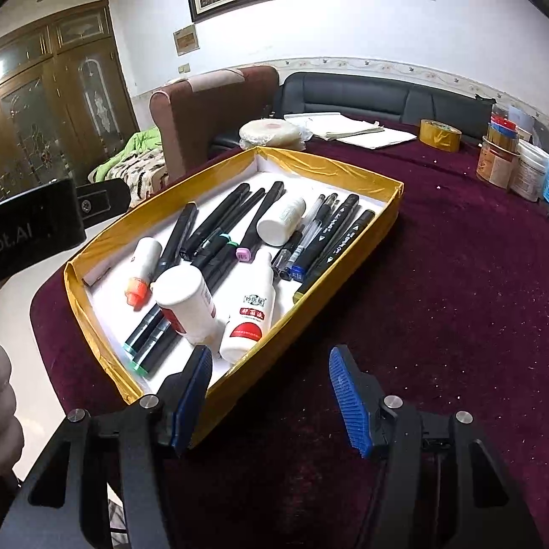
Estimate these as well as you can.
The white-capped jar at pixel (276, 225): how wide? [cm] 3.1 cm
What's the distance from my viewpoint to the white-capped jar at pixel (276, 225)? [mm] 230 mm
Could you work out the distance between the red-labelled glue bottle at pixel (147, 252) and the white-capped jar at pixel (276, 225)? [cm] 12.6 cm
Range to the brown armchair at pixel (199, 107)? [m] 1.108 m
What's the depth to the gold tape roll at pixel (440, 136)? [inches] 16.2 in
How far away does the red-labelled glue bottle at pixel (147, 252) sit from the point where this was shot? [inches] 9.0 in
